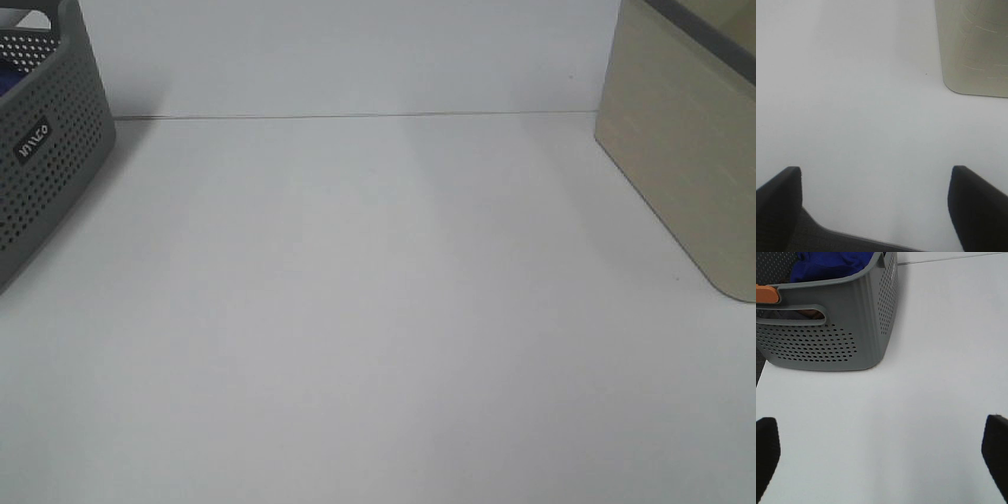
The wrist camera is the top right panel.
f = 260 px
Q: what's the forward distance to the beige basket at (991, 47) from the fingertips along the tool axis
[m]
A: ~0.232 m
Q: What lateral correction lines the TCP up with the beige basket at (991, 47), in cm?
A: 14.8 cm right
